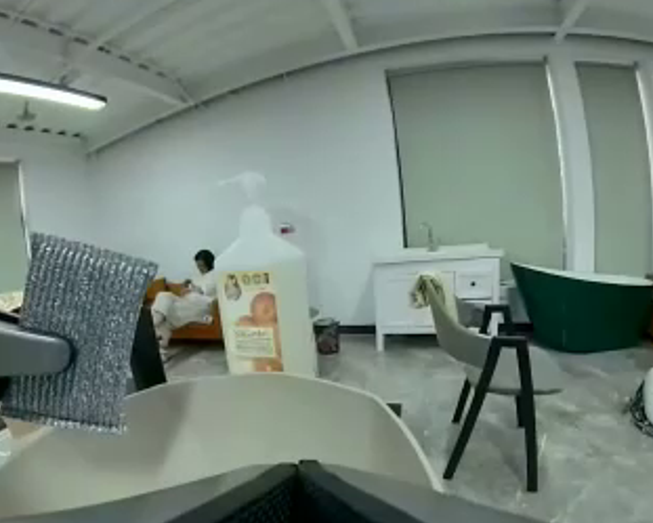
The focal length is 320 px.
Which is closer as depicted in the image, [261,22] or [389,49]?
[261,22]

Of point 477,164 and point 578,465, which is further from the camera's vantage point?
point 477,164

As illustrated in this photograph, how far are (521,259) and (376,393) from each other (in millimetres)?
1958

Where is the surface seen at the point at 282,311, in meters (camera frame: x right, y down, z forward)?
(-0.047, 0.053, 0.331)

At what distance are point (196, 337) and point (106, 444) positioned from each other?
2.959 meters

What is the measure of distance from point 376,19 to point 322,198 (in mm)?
1685

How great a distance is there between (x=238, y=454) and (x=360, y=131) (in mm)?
3030

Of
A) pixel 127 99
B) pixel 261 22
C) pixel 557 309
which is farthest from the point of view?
pixel 127 99

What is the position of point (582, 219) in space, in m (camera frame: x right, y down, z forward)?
(2.298, -0.436, 2.486)

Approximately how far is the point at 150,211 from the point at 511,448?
160.12 inches

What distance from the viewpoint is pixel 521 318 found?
2601 millimetres

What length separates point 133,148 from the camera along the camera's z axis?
139.89 inches

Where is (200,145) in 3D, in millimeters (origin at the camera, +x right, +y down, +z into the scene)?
(-1366, -1307, 3313)

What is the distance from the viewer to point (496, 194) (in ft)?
9.078

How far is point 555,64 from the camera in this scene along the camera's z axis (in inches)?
95.45

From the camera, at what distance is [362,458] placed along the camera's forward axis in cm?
22.5

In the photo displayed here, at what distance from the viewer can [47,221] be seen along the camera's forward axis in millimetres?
3150

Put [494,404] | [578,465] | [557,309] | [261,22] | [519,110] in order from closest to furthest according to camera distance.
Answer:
[578,465] → [494,404] → [557,309] → [261,22] → [519,110]

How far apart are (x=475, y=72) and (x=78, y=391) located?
11.616 feet

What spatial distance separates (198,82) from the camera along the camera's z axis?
312.8 cm

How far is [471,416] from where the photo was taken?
99.6 cm

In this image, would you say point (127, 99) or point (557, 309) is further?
point (127, 99)

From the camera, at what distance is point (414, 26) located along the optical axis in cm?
251.7
